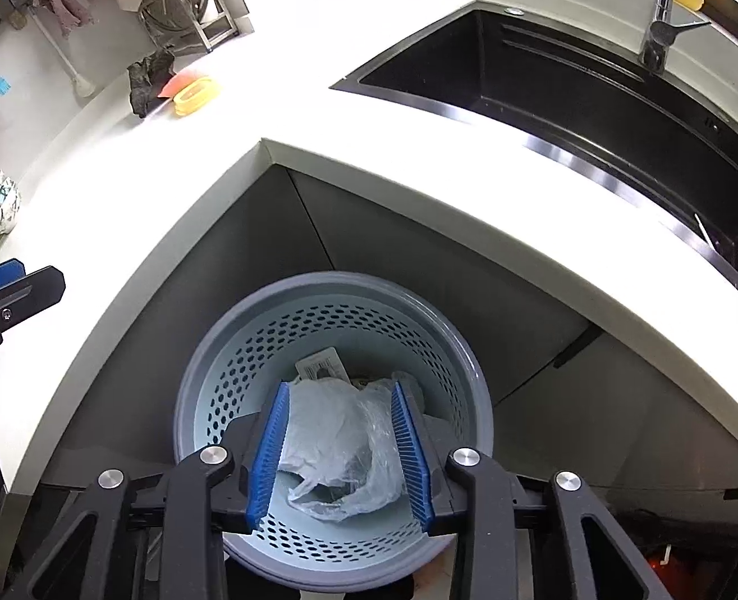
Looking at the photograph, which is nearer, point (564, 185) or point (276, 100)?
point (564, 185)

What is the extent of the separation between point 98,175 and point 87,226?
0.115 metres

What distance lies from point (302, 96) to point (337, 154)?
12.7cm

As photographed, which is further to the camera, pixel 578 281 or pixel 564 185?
pixel 564 185

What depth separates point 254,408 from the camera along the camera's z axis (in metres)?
0.372

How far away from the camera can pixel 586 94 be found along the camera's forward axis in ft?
1.435

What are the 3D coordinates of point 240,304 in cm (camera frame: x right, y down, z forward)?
(-11.7, 0.4, 29.9)

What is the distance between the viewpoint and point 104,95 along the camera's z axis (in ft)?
1.641

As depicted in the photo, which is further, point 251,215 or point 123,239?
point 251,215

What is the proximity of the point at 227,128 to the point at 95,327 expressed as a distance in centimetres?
25.0

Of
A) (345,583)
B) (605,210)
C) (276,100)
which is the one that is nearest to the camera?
(345,583)

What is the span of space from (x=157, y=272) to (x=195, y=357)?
8.9cm

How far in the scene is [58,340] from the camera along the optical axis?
0.791ft

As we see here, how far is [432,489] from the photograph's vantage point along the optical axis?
0.070 metres

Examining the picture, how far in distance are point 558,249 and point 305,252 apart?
361 mm

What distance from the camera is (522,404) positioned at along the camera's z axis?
0.526 metres

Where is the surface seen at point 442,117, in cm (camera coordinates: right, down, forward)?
(7.0, -16.5, 27.9)

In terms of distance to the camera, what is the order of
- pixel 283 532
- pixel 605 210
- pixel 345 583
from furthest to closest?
pixel 283 532
pixel 605 210
pixel 345 583

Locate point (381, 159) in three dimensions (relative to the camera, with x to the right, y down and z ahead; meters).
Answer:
(0.012, -0.113, 0.263)

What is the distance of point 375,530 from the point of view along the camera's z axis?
29.7cm

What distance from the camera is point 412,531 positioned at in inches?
9.79

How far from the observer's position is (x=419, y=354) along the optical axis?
0.340m

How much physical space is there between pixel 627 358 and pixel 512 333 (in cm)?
14.6
